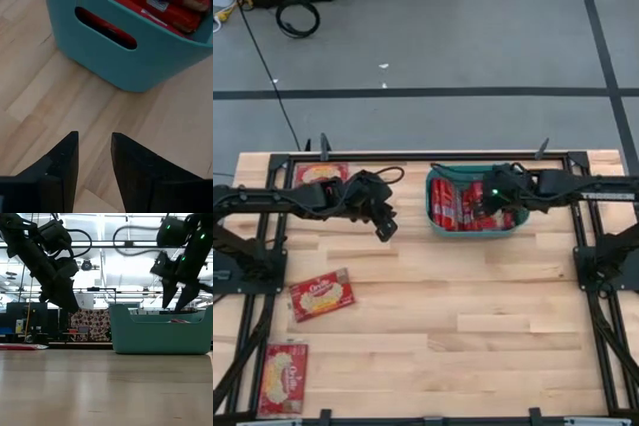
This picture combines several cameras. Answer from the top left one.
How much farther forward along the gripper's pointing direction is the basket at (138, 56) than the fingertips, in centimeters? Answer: 8.1 cm
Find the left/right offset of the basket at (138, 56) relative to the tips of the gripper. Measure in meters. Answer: right by 0.042 m
